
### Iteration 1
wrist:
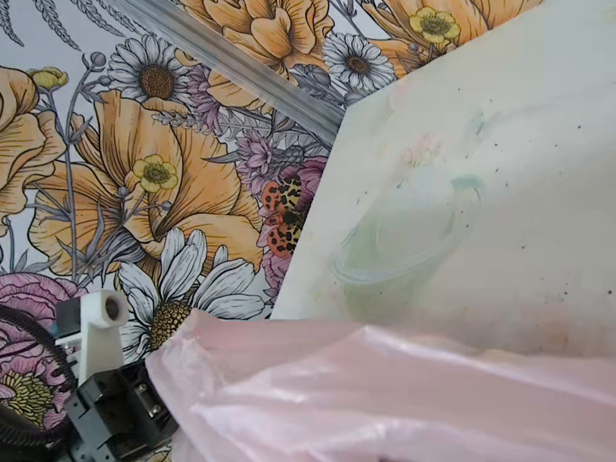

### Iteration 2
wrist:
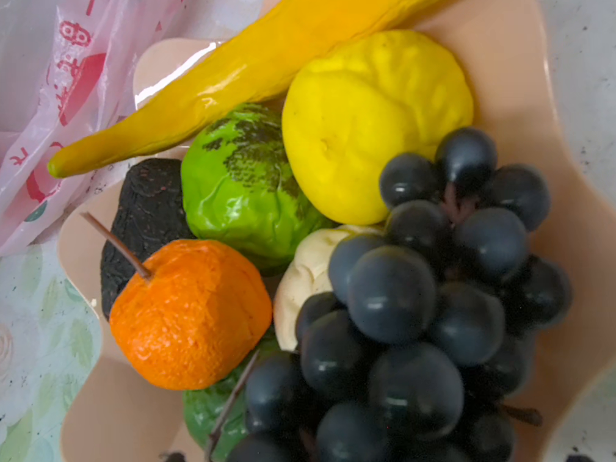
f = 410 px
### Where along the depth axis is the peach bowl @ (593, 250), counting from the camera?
4.2 in

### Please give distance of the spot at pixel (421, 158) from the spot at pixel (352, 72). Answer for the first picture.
10.1 in

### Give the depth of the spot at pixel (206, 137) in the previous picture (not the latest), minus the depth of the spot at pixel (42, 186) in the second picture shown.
18.2 in

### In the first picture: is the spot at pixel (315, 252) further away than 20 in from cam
yes

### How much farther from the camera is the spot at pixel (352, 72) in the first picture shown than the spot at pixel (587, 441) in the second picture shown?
21.1 in

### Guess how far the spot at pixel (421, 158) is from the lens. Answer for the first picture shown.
19.4 in

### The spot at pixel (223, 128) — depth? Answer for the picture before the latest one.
31.0 in

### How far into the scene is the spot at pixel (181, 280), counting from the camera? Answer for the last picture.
5.6 in

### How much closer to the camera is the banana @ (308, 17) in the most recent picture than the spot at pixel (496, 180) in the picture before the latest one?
8.0 in

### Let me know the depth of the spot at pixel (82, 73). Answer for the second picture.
11.0 in

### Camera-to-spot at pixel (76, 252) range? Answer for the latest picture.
9.2 in

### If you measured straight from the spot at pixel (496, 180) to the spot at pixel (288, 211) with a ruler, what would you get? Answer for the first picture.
20.3 in

